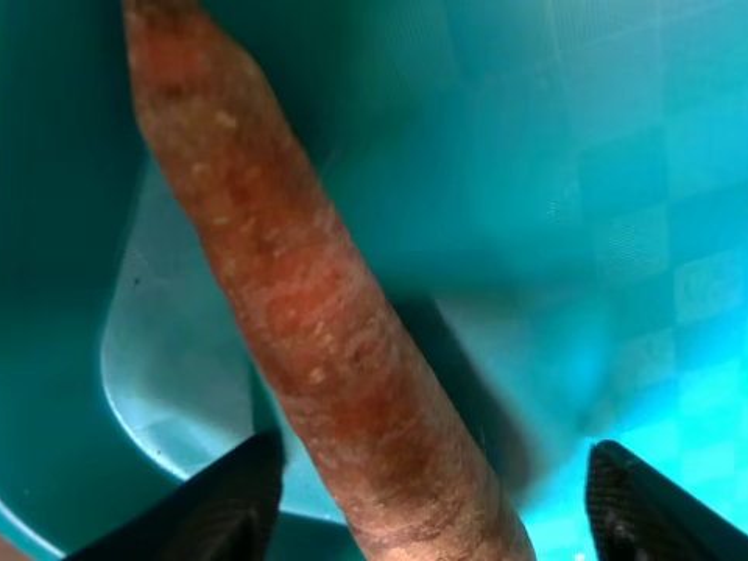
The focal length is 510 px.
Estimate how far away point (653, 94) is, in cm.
6.8
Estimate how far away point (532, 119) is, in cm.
6.7
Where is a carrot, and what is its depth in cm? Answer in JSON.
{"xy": [409, 477], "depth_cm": 7.1}
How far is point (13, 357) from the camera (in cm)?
6.9
